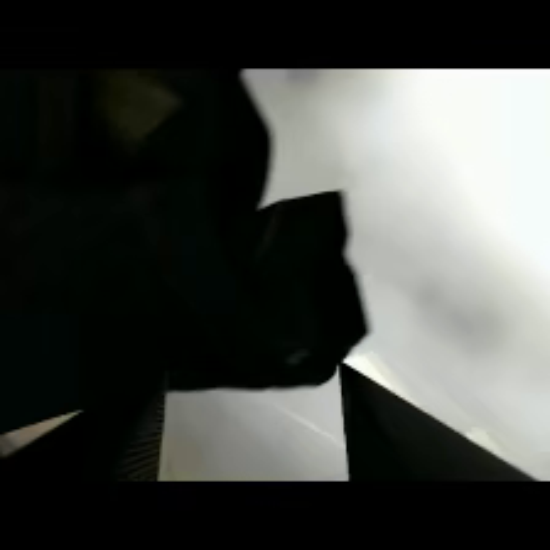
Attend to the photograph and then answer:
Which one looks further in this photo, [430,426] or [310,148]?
[310,148]

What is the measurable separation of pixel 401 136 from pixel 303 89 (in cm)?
3.5

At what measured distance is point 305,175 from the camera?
6.80 inches

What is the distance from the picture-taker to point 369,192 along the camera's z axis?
16.1 centimetres

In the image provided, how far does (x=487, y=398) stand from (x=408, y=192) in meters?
0.059

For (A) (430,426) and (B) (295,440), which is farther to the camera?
(B) (295,440)

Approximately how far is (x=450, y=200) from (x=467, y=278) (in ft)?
0.069

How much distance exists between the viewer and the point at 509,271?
0.142 metres

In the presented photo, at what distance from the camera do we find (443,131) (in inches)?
5.78

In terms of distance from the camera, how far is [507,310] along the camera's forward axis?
143mm

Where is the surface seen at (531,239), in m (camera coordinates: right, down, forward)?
(0.071, -0.016, 0.138)

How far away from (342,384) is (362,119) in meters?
0.075

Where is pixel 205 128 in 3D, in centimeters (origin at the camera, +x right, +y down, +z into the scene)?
(-1.2, -6.0, 19.2)

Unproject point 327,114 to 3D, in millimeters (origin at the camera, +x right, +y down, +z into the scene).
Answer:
(26, -56, 165)

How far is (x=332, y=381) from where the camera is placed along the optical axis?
179 mm

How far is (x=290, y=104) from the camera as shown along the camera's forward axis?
0.172m

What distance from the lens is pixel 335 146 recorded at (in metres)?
0.165

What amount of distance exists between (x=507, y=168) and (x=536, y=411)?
0.201 ft

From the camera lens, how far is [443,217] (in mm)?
150

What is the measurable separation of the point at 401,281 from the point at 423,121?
0.043 metres
